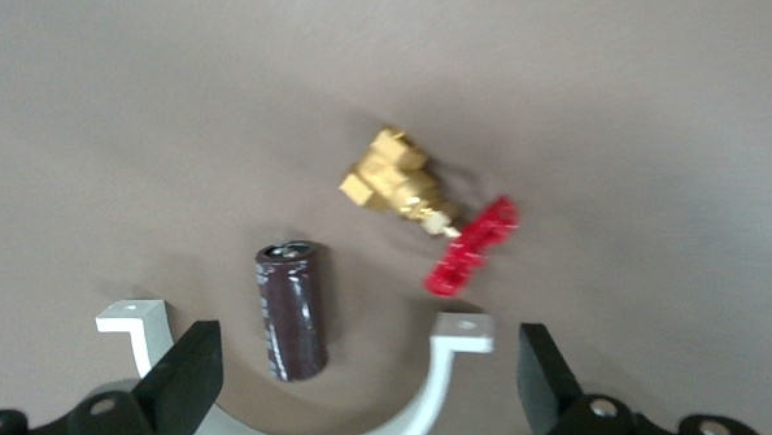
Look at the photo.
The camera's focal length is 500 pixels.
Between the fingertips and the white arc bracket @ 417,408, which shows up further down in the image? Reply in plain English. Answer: The white arc bracket @ 417,408 is further down in the image.
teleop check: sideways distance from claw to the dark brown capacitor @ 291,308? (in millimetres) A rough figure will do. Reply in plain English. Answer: To be in line with the dark brown capacitor @ 291,308, the fingertips should slide 41 millimetres left.
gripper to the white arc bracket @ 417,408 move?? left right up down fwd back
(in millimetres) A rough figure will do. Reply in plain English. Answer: The hand-frame displacement from the fingertips to the white arc bracket @ 417,408 is 18 millimetres right, 64 millimetres down and 73 millimetres forward.
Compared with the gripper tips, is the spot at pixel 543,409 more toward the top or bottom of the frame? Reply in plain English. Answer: The spot at pixel 543,409 is nearer the bottom of the frame than the gripper tips.
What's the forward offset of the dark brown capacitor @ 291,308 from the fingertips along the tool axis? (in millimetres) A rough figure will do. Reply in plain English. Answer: For the fingertips to be even with the dark brown capacitor @ 291,308, the arm must advance 69 millimetres.
